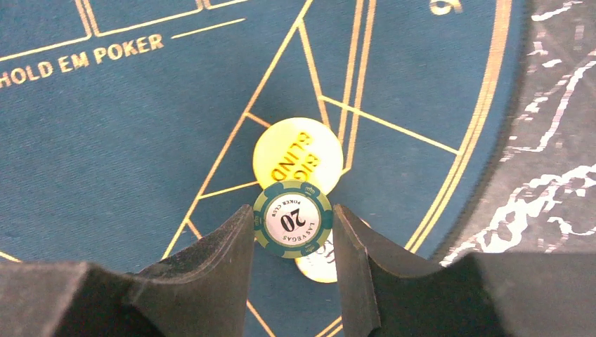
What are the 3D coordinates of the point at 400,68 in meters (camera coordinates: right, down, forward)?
(0.060, -0.061, 0.179)

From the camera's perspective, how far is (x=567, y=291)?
32 millimetres

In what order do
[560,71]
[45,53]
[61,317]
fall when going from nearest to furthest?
[61,317]
[45,53]
[560,71]

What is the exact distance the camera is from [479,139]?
187mm

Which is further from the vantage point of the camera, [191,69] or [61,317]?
[191,69]

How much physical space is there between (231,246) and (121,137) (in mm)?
123

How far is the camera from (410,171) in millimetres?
186

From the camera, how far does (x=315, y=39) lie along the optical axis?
6.87 inches

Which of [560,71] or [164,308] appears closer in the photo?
[164,308]

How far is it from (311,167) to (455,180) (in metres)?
0.091

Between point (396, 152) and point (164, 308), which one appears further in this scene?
point (396, 152)

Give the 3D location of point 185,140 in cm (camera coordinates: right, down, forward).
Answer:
(-6.5, -1.8, 17.6)

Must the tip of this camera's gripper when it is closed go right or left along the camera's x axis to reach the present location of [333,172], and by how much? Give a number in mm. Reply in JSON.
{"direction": "right", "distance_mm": 22}

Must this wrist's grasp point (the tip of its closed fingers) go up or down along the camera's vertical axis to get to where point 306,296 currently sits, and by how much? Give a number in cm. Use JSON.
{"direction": "down", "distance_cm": 5.9}

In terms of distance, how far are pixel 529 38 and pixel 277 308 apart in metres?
0.228

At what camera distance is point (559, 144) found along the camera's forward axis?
19.6cm

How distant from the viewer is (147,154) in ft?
0.576

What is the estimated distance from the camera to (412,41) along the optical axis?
0.178 m

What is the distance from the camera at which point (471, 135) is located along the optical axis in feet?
0.611

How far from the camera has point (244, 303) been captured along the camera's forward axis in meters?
0.110

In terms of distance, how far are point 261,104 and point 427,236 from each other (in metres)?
0.131

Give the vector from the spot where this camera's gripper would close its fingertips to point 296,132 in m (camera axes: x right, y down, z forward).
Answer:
(0.001, -0.041, 0.024)

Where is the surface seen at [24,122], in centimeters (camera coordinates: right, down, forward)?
(-15.4, -2.8, 17.0)

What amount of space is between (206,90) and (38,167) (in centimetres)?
10.6

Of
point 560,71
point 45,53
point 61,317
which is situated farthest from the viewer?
point 560,71

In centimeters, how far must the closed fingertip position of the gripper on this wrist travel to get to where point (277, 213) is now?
0.9

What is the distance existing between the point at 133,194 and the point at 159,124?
0.044 m
